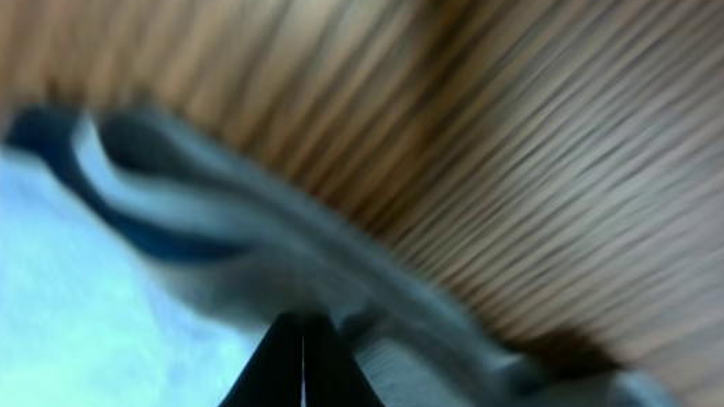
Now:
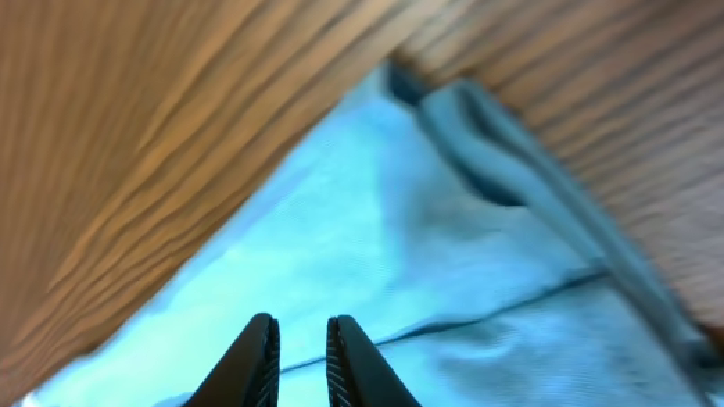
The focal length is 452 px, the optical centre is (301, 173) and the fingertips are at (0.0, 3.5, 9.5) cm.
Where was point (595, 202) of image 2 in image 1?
[357, 230]
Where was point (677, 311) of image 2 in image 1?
[481, 335]
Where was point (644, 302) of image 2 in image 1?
[438, 337]
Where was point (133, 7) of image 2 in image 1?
out of view
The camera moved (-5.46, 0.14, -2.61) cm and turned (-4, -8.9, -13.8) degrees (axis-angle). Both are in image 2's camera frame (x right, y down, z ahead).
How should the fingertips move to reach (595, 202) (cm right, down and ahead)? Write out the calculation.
Match in image 1: (357, 230)
Lens distortion: small
Without the rotation = (357, 230) rotated by (4, 8.9, 13.8) degrees = (417, 220)
Parallax in x = 417 − 595 = -178 px
Pixels from centre = 417 − 301 = 116 px
Depth = (focal length × move right − pixels from centre × move ahead) ÷ parallax = (452 × (-5.46) − 116 × (-2.61)) ÷ (-178) = (-2467.92 − (-302.76)) ÷ (-178) = -2165.16 ÷ (-178) = 12.2 cm
Right of the camera = (x − centre x) × depth ÷ focal length = (595 − 301) × 12.2 ÷ 452 = 7.9 cm
Down from the camera = (y − centre y) × depth ÷ focal length = (202 − 173) × 12.2 ÷ 452 = 0.8 cm
From the fingertips = (right, down, depth) − fingertips = (7.9, 0.8, 12.2) − (0.0, 3.5, 9.5) = (7.9, -2.7, 2.7) cm
Would the fingertips close on that exact spot? no
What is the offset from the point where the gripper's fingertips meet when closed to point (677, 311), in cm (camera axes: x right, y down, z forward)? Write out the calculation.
Match in image 1: (481, 335)
Lens distortion: small
Without the rotation = (481, 335) rotated by (4, 8.9, 13.8) degrees = (518, 358)
Parallax in x = 518 − 677 = -159 px
Pixels from centre = 518 − 301 = 217 px
Depth = (focal length × move right − pixels from centre × move ahead) ÷ parallax = (452 × (-5.46) − 217 × (-2.61)) ÷ (-159) = (-2467.92 − (-566.37)) ÷ (-159) = -1901.55 ÷ (-159) = 12.0 cm
Right of the camera ≈ 10.2 cm
Down from the camera ≈ 3.7 cm
From the fingertips = (right, down, depth) − fingertips = (10.2, 3.7, 12.0) − (0.0, 3.5, 9.5) = (10.2, 0.2, 2.5) cm
Would the fingertips close on that exact spot? no
